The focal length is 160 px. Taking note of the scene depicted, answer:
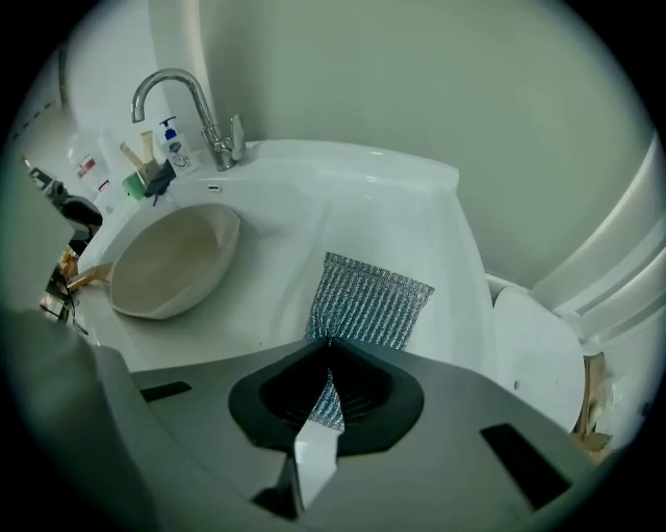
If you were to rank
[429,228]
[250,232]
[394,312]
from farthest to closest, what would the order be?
[250,232] → [429,228] → [394,312]

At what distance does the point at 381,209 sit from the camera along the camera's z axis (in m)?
0.22

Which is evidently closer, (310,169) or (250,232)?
(250,232)

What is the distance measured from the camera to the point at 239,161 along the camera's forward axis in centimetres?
31.2

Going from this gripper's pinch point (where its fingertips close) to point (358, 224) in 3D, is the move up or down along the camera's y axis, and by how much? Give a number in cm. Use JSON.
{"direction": "up", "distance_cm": 10.3}

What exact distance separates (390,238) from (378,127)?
332 millimetres

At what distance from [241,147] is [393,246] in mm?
358

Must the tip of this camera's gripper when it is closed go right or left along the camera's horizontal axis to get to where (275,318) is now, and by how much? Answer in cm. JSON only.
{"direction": "left", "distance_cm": 4.9}

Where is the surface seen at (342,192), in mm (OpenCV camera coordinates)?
(19, -120, 258)

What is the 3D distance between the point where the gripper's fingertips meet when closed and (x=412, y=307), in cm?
7.2

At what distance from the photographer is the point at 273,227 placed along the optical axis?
0.23m

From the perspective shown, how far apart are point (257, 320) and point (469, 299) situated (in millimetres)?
215

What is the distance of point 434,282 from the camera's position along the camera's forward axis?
0.14m

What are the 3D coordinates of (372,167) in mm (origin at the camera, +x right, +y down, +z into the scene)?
(77, -181, 271)

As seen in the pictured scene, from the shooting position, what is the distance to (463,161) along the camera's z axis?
0.919 feet

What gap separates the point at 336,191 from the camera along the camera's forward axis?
0.26 meters

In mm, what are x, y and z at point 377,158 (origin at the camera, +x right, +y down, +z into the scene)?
(87, -199, 264)

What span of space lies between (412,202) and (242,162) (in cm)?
38.1

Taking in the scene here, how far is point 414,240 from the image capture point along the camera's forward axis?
17.9cm

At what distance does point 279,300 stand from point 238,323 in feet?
0.17

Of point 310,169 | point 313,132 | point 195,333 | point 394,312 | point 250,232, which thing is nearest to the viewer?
point 394,312

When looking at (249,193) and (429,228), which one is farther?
(249,193)

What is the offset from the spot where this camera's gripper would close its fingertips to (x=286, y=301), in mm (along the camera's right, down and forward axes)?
(-40, -12, 48)

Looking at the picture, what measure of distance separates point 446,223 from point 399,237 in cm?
8.6

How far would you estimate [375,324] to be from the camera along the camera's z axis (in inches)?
4.40

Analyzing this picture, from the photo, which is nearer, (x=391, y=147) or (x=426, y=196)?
(x=426, y=196)

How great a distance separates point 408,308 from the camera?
0.11 metres
